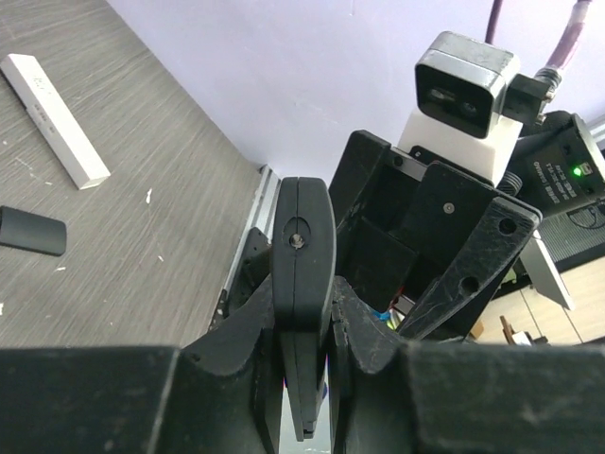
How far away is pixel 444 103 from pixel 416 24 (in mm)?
572

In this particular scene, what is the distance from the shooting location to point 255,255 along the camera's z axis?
63.1cm

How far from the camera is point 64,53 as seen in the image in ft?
1.739

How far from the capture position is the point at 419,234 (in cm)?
21.9

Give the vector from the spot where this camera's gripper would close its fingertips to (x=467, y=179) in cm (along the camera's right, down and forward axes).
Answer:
(8.2, -4.2, 5.1)

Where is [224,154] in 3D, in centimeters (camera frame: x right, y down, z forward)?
(-14.1, -13.1, 74.2)

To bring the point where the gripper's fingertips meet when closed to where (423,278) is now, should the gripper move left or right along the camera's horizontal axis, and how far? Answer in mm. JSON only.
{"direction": "right", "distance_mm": 69}

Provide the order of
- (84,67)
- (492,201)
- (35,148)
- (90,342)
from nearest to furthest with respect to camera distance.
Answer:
(492,201) → (90,342) → (35,148) → (84,67)

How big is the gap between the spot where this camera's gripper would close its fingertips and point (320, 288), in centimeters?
6.5

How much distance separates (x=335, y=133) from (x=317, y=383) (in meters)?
0.733

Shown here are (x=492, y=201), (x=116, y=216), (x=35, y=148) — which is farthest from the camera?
(x=116, y=216)

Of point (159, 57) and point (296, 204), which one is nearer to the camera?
point (296, 204)

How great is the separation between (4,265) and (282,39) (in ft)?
1.815

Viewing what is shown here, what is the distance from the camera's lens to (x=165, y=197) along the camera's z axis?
56.0 cm

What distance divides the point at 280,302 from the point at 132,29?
768 millimetres

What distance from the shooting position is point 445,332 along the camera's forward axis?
0.690 feet

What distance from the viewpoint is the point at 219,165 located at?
0.711 metres

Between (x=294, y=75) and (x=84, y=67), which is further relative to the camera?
(x=294, y=75)

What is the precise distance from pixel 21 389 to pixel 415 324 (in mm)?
177

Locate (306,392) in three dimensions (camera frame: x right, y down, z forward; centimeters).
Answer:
(0.1, 4.4, 10.8)

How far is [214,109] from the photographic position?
78.1 cm

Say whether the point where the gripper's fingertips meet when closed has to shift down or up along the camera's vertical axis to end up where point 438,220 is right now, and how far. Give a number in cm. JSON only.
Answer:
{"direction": "up", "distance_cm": 2.2}

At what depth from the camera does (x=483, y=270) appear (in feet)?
0.620

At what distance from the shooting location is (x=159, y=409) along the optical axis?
0.110 ft

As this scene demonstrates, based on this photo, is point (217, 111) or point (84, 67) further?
point (217, 111)

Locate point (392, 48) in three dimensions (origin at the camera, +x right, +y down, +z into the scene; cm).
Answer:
(15.8, -31.1, 70.8)

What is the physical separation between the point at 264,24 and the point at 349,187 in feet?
1.904
